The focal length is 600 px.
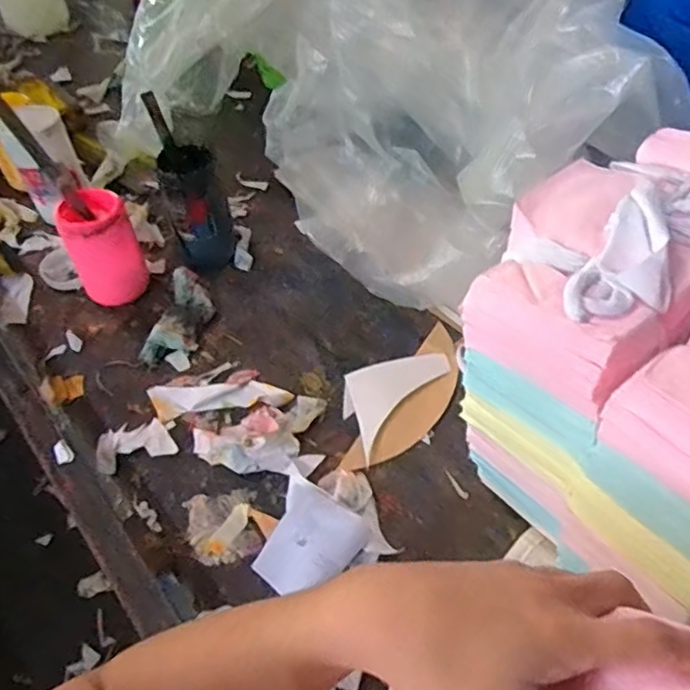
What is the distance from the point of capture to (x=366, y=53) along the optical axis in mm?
860

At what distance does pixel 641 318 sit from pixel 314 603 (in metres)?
0.303

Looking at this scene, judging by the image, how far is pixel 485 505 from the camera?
2.207ft

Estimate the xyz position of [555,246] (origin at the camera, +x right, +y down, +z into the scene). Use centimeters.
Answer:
(17.6, -8.2, 50.8)

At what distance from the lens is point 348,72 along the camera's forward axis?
88.3 cm

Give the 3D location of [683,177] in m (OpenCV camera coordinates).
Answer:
(0.303, -0.150, 0.542)

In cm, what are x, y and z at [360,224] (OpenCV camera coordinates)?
(2.4, -18.4, 93.1)

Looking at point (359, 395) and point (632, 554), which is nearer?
point (632, 554)

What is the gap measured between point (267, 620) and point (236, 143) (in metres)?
1.223

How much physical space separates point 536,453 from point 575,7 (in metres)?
0.505

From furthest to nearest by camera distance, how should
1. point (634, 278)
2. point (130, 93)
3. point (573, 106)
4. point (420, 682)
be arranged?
point (130, 93) > point (573, 106) > point (634, 278) > point (420, 682)

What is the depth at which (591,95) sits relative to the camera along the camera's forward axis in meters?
0.599

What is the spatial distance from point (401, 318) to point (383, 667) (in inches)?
24.54

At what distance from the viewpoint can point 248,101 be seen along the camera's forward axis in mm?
1364

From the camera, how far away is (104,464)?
739mm

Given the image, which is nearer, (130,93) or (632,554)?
(632,554)

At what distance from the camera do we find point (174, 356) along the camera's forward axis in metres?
0.826

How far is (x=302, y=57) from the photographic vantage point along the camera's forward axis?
3.067 feet

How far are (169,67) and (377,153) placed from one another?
390 millimetres

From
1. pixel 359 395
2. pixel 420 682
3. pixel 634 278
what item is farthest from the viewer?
pixel 359 395

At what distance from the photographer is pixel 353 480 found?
26.10 inches

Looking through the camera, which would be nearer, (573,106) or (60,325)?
(573,106)

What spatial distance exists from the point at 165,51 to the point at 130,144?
0.657 feet
